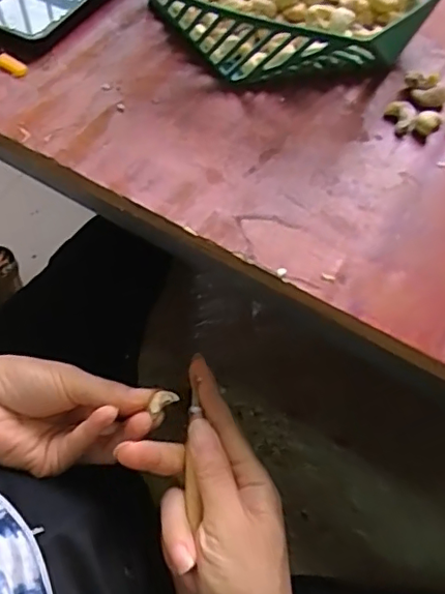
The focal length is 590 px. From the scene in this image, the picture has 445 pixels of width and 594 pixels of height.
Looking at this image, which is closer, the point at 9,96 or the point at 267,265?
the point at 267,265

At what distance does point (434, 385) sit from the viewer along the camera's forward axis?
2.641 feet

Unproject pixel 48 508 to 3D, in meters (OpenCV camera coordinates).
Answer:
(-0.105, 0.126, 0.349)

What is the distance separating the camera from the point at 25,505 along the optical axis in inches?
13.53

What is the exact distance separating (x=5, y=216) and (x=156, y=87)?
0.63 m

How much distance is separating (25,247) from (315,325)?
524mm

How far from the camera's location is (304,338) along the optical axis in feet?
2.87

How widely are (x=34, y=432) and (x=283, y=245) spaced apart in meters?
0.20

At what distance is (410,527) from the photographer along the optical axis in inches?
29.01

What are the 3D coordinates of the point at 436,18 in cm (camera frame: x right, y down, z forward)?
(16.1, -21.2, 45.7)

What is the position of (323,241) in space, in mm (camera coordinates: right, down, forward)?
(58, -33, 349)

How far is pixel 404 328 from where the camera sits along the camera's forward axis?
0.33 metres

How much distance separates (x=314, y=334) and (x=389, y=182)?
51.2 cm

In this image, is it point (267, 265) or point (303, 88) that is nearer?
point (267, 265)

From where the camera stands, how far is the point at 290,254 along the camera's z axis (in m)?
0.34

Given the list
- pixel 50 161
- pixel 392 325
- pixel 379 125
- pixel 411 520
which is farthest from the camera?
pixel 411 520

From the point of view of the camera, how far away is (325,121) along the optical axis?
15.66 inches

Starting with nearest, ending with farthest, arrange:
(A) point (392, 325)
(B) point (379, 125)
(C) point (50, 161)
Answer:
(A) point (392, 325) < (C) point (50, 161) < (B) point (379, 125)

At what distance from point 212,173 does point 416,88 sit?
0.16 metres

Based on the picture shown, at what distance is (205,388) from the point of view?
381 mm

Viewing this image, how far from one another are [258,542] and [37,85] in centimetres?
32.2

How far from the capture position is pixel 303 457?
0.81m

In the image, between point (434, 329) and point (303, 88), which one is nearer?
point (434, 329)
